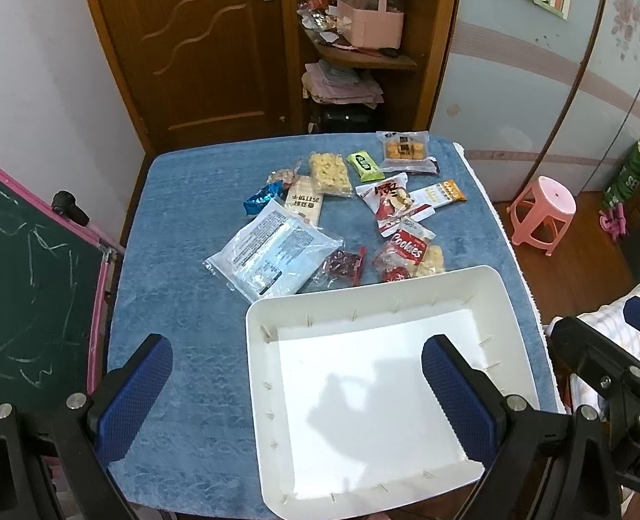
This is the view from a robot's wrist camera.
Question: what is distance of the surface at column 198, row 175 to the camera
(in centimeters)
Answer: Its depth is about 53.9 cm.

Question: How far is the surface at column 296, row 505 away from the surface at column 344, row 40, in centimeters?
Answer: Approximately 119.3 cm.

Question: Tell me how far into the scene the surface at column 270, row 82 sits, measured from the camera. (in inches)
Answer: 51.8 in from the camera.

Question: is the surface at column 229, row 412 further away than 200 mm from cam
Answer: yes

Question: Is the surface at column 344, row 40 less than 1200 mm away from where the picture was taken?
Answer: yes

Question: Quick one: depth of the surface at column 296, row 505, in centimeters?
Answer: Depth: 25.3 cm.

